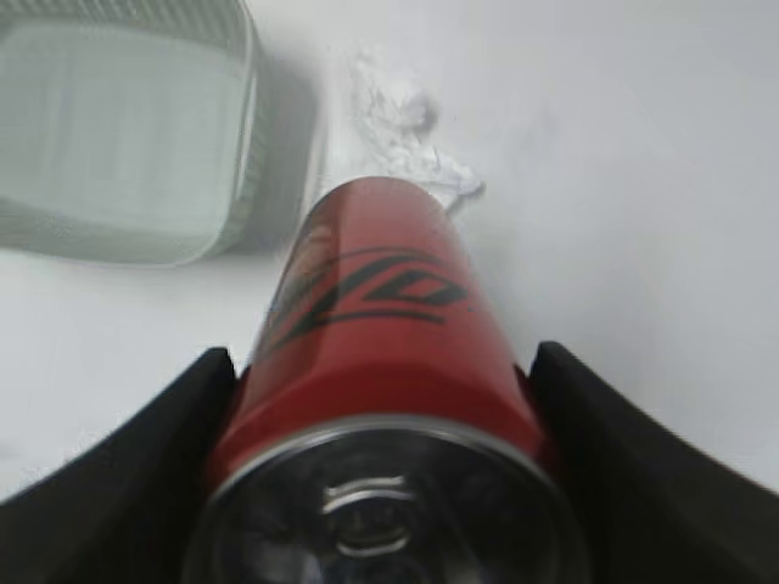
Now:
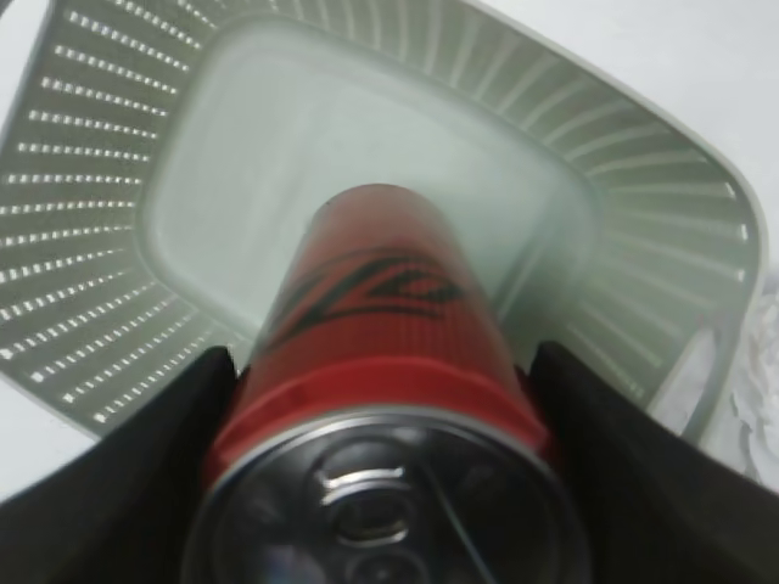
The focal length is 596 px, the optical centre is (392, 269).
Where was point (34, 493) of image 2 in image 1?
on the gripper
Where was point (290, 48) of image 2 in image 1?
[56, 29]
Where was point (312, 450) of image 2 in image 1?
moved
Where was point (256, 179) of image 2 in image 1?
[57, 115]
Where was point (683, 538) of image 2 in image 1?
on the gripper
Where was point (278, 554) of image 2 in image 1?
moved
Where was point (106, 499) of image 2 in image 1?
on the gripper
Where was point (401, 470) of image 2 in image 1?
moved
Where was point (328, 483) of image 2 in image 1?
moved
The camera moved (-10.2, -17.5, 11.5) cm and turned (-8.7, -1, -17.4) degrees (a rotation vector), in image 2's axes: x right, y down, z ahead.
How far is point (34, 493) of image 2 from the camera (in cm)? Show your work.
Same point in image 1: it moves with the camera, so can't triangulate
Depth ≈ 7.2 cm
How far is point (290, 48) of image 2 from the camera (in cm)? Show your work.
Same point in image 1: (56, 29)
Lens distortion: small
With the camera's turn undone = (56, 29) rotated by (8.7, 1, 17.4) degrees = (148, -179)
Disparity in y = -179 − 48 = -227 px
Pixels from centre = -179 − 269 = -448 px
Depth = (focal length × move down − pixels from centre × move ahead) / disparity = (596 × (-17.5) − (-448) × 11.5) / (-227) = (-10430 − (-5152)) / (-227) = -5278 / (-227) = 23.3 cm
